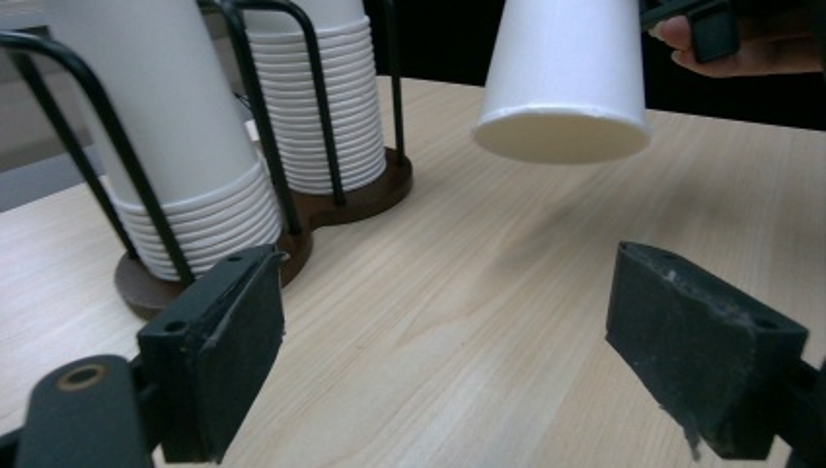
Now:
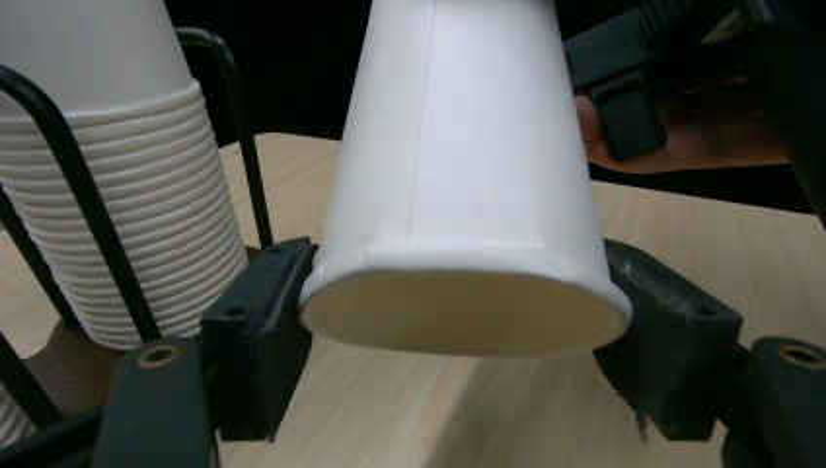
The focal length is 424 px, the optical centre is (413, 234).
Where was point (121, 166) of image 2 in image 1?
[329, 65]
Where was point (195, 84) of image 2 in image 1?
[366, 18]
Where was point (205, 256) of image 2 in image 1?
[364, 134]
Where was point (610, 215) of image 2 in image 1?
[670, 137]
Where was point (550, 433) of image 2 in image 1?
[589, 251]
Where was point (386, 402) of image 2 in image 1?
[479, 231]
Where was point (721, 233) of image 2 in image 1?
[771, 150]
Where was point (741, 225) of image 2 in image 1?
[794, 145]
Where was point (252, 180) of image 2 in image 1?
[394, 86]
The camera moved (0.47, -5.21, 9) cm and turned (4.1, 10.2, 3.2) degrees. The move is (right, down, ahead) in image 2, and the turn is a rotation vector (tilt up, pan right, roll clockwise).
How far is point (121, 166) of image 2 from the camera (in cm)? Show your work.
Match in image 1: (329, 65)
Lens distortion: small
Without the rotation = (329, 65) rotated by (-4.1, -10.2, -3.2) degrees = (241, 98)
Shift in x = 241 - 121 = 120 px
Pixels from centre = 241 - 413 = -172 px
Depth = (focal length × move right - pixels from centre × move ahead) / shift = (424 × 0.47 - (-172) × 9) / 120 = (199.28 - (-1548)) / 120 = 1747.28 / 120 = 14.6 cm
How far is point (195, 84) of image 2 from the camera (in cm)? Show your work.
Match in image 1: (366, 18)
Lens distortion: small
Without the rotation = (366, 18) rotated by (-4.1, -10.2, -3.2) degrees = (279, 53)
Shift in x = 279 - 195 = 84 px
Pixels from centre = 279 - 413 = -134 px
Depth = (focal length × move right - pixels from centre × move ahead) / shift = (424 × 0.47 - (-134) × 9) / 84 = (199.28 - (-1206)) / 84 = 1405.28 / 84 = 16.7 cm
